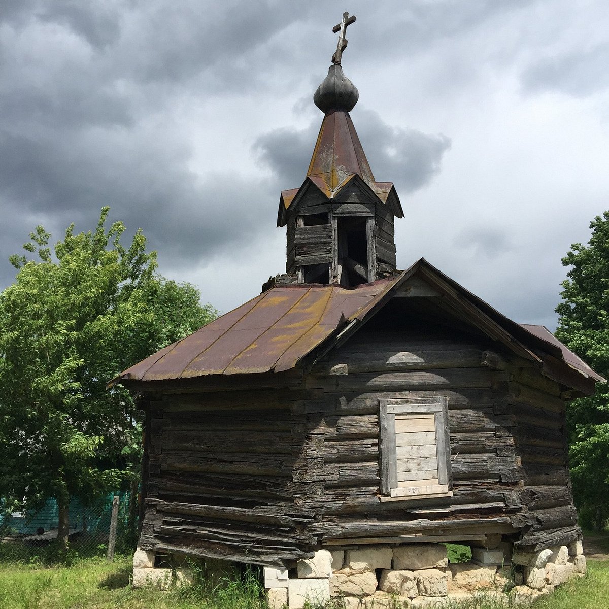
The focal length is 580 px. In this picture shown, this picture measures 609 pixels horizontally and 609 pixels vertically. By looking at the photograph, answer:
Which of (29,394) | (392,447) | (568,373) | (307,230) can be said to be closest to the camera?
(392,447)

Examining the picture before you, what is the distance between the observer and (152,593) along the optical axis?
28.0 ft

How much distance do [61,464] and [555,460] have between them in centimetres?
1210

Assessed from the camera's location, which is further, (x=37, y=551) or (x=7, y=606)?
(x=37, y=551)

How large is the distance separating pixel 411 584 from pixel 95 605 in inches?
179

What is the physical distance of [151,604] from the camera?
26.6ft

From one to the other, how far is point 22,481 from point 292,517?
9.76 meters

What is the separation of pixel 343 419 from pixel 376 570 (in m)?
2.24

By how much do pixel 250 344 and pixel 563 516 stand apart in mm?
5987

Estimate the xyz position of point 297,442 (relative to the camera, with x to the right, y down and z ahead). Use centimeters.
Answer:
(-10, 193, 809)

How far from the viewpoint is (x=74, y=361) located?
14.5 m

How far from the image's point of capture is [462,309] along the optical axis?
842 cm

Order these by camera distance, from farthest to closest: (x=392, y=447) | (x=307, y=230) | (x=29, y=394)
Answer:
(x=29, y=394)
(x=307, y=230)
(x=392, y=447)

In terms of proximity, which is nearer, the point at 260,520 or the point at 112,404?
the point at 260,520

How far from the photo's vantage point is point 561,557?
9.44 meters

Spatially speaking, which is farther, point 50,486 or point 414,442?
point 50,486

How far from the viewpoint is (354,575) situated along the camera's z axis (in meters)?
7.98

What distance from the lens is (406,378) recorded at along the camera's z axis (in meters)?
8.45

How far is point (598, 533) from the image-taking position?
2097 centimetres

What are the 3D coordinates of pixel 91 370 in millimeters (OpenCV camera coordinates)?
(-5987, 1848, 16266)

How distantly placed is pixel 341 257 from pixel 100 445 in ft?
30.1

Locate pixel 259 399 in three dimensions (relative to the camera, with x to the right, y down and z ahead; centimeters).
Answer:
(-67, 140, 855)

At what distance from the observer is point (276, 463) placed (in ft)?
27.0
